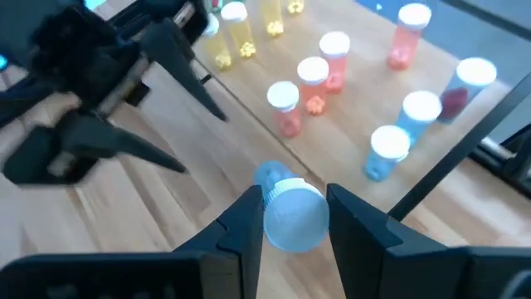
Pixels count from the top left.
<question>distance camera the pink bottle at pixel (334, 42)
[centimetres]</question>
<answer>24.0 cm</answer>
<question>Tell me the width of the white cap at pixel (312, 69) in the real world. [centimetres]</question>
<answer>2.6 cm</answer>
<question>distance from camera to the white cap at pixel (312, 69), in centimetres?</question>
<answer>23.2 cm</answer>
